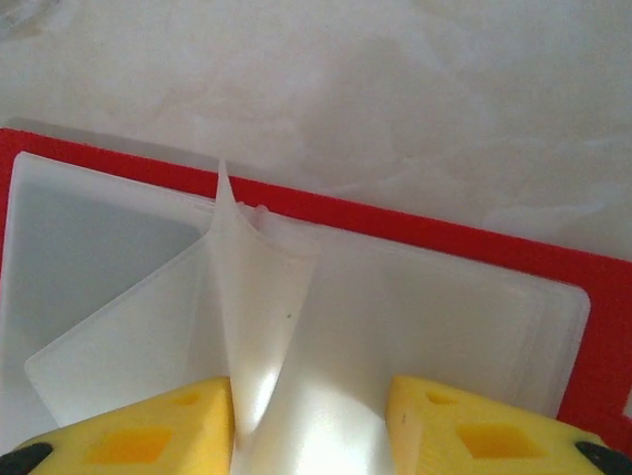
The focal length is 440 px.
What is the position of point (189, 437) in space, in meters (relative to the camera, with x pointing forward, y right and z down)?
(0.065, -0.019, 0.030)

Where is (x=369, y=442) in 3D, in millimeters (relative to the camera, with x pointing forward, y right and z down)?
(92, 11, 43)

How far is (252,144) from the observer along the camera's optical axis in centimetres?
10.0

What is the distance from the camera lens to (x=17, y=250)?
113 mm

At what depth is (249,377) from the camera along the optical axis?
9.5 cm

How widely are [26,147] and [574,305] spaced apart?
13.5 centimetres

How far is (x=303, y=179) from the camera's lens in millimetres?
98

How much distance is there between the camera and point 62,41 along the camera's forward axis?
0.11 m

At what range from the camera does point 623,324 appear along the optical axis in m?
0.08

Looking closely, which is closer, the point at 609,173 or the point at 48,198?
the point at 609,173

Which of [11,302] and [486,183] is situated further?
[11,302]

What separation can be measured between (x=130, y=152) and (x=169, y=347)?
4.9 centimetres

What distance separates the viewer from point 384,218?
0.09m

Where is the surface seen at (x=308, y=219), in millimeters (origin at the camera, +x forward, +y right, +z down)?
(95, -2, -4)

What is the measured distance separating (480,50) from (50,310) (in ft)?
0.39

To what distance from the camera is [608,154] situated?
0.08 meters

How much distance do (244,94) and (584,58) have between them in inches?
2.75

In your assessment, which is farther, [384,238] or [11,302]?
[11,302]

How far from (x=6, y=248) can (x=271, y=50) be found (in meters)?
0.09

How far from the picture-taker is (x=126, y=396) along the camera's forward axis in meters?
0.10
